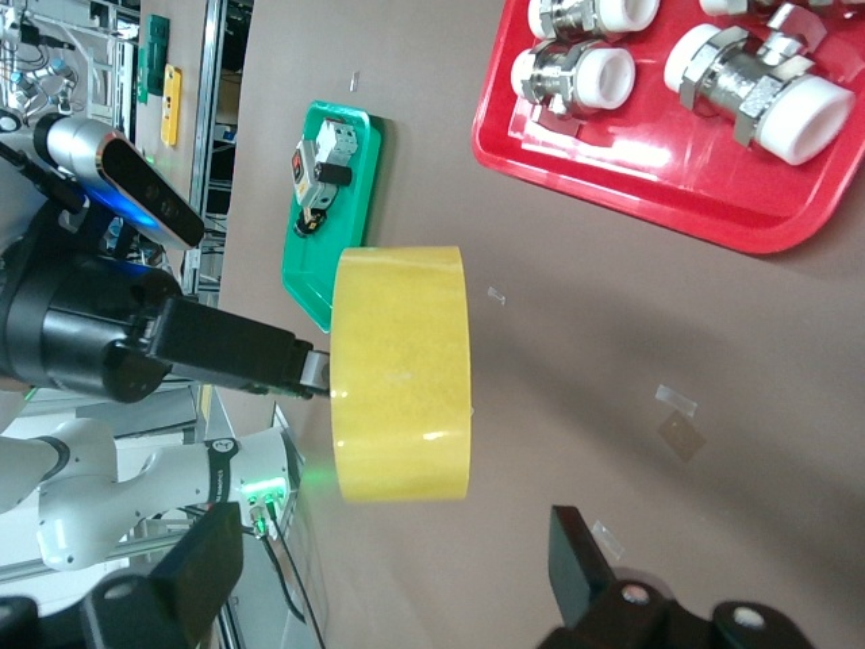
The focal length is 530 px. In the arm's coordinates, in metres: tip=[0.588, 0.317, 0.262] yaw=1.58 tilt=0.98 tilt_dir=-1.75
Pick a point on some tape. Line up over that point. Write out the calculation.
Tape: pixel (402, 372)
Going straight down, the gripper lands at: (778, 428)
Offset right in the picture ≈ -0.042 m
Offset up in the picture ≈ 0.042 m
Picture right, in the arm's axes = (cos(yaw), sin(yaw)) = (cos(1.58), sin(1.58)) = (-0.009, 1.000)
Picture up, in the arm's axes = (-sin(yaw), cos(yaw)) = (-1.000, -0.009)
Move = offset right · picture right + offset up · picture up = -0.042 · (-0.009, 1.000) + 0.042 · (-1.000, -0.009) = (-0.042, -0.042) m
New position = tip + move = (0.588, 0.317) + (-0.042, -0.042) = (0.546, 0.275) m
Distance to move = √((-0.042)² + (-0.042)²) = 0.059 m
Lined up before moving (within 0.02 m)? 0.059 ≥ 0.02, so no
